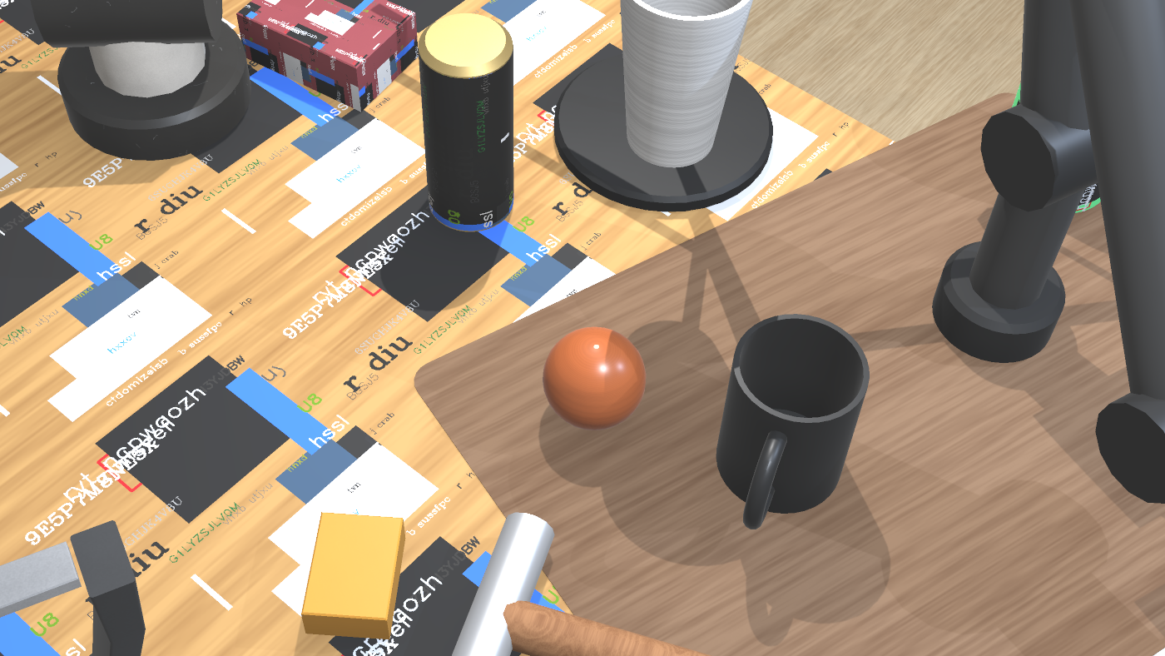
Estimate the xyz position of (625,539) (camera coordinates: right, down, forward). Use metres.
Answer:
(0.023, 0.112, 0.793)

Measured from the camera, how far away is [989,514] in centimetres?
81.1

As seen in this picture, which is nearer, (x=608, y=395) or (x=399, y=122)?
(x=608, y=395)

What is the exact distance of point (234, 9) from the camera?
1048 millimetres

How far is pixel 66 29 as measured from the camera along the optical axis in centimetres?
88.2

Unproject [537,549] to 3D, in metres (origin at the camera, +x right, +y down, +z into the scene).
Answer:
(-0.023, 0.112, 0.762)

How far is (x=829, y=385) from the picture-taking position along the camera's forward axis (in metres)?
0.809

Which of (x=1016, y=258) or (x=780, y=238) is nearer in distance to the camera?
(x=1016, y=258)

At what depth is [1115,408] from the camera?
2.408 feet

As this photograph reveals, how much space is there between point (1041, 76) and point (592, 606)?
0.349 metres

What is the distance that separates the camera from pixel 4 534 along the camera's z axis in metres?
0.783

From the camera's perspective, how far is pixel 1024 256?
82.1 centimetres

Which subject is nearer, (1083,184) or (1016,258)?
(1083,184)

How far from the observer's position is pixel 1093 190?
3.054ft

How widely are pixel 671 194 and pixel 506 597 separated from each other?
30.3 centimetres

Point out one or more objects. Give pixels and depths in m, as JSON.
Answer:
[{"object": "ball", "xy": [594, 378], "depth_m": 0.795}, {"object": "box", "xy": [331, 44], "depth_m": 0.970}]

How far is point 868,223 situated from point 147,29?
1.489ft

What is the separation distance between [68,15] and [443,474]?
349mm
